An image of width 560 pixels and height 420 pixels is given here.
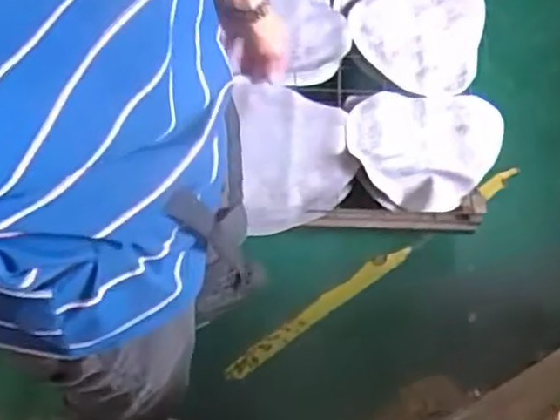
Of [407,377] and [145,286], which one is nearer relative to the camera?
[145,286]

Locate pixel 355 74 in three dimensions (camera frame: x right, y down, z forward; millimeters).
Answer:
(174, -310, 1543)

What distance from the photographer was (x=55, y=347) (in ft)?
1.817

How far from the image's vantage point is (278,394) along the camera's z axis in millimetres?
1474

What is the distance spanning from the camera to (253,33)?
2.534 ft

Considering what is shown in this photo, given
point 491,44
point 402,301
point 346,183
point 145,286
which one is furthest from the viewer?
point 491,44

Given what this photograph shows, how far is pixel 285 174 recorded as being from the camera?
56.73 inches

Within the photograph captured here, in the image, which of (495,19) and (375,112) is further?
(495,19)

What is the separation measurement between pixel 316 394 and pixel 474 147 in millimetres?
627

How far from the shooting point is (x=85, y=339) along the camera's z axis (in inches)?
20.95

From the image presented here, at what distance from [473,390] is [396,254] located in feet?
1.076

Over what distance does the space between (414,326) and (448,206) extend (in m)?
0.285

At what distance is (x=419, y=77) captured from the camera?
60.14 inches

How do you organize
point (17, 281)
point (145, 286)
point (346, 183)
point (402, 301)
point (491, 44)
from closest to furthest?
point (17, 281), point (145, 286), point (346, 183), point (402, 301), point (491, 44)

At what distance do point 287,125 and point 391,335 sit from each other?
1.702ft

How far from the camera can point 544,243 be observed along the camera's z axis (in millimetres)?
1569

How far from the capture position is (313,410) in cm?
146.5

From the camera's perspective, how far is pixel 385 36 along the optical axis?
1581mm

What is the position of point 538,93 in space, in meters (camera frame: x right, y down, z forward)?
(0.702, -0.315, 1.776)

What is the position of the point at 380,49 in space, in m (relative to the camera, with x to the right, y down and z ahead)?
(0.234, -0.376, 1.569)

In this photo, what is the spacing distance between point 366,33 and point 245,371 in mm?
810

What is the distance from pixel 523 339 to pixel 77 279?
3.758 feet

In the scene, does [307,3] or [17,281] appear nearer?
[17,281]
